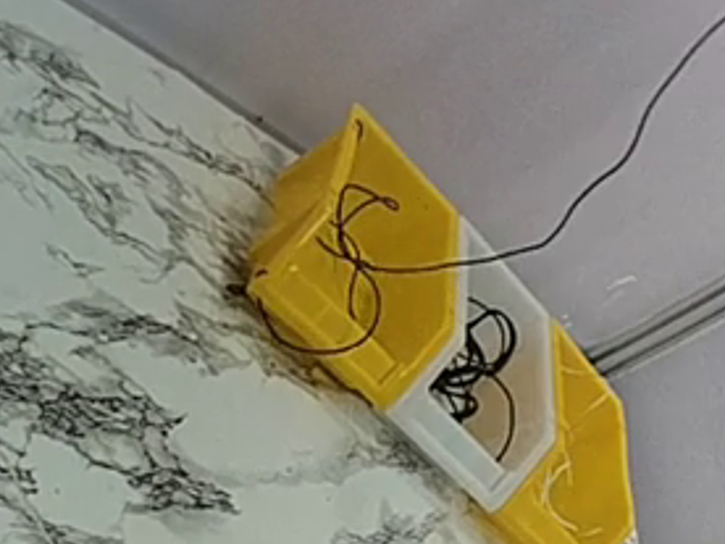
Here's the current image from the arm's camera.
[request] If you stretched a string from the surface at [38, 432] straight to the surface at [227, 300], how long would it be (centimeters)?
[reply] 17.7 cm
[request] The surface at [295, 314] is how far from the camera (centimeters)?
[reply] 52.1 cm
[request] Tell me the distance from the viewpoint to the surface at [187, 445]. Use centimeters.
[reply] 44.6 cm
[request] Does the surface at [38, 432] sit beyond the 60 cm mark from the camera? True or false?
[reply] False
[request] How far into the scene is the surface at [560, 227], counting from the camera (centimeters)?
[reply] 85.3 cm
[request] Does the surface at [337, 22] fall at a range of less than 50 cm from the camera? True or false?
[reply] False
